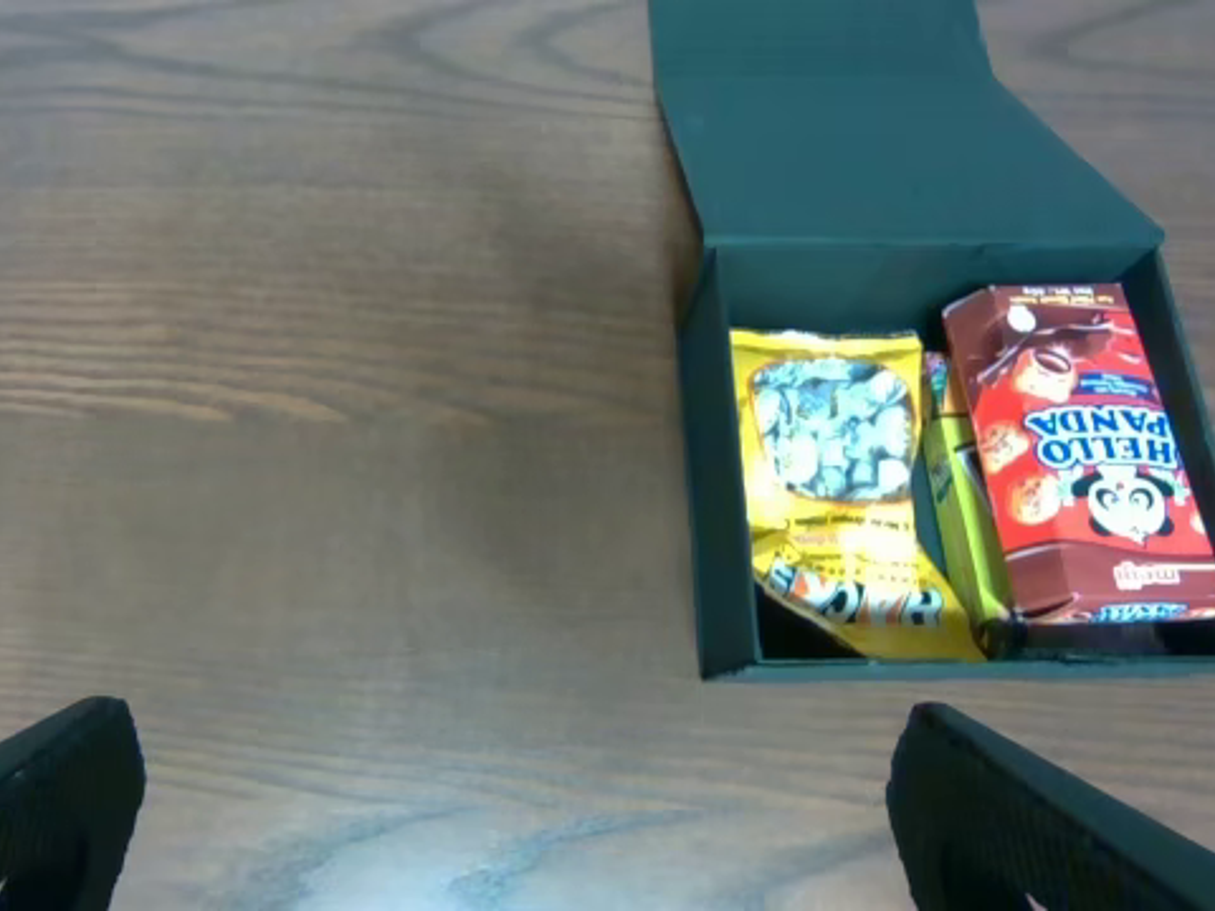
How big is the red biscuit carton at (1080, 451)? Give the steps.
Actual size ≈ 14.4 cm
Edge pixels: (1036, 286), (1126, 620)
Size in the image = √((1126 - 1036)² + (620 - 286)²) = 346 px
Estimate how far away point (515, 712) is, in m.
0.373
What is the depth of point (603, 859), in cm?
35.3
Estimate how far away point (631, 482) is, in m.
0.406
